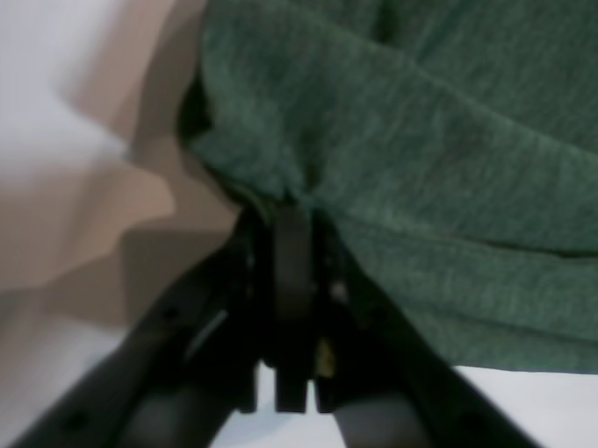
What's nearer the camera in this picture, pixel 538,33 or pixel 109,293?
A. pixel 109,293
B. pixel 538,33
A
What's nearer the camera in this picture, pixel 359,91 or pixel 479,294?
A. pixel 479,294
B. pixel 359,91
B
What's nearer the camera in this picture, the t-shirt @ 499,118 or pixel 162,116?
A. the t-shirt @ 499,118
B. pixel 162,116
B
Need depth of pixel 220,195 from the camera.
A. 0.068m
B. 0.112m
B
Where along the depth axis is pixel 327,104, counting from the camera?
A. 0.112m
B. 0.218m
A
Work out how far the t-shirt @ 499,118 is from pixel 538,33.
A. 0.054m
B. 0.036m
C. 0.080m
D. 0.025m
D
Tell me how far it is between pixel 327,104 and pixel 479,294.
A. 0.037m
B. 0.072m
B
I'm wondering how far pixel 162,116 is from pixel 220,195.
A. 0.097m
B. 0.021m
C. 0.059m
D. 0.036m
B
